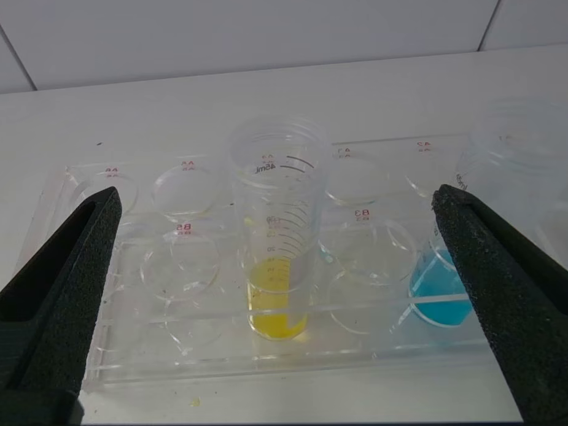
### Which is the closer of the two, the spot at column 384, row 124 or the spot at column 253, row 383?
the spot at column 253, row 383

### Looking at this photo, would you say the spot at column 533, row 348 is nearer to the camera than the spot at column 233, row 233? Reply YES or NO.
YES

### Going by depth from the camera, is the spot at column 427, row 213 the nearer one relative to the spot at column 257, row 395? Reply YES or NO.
NO

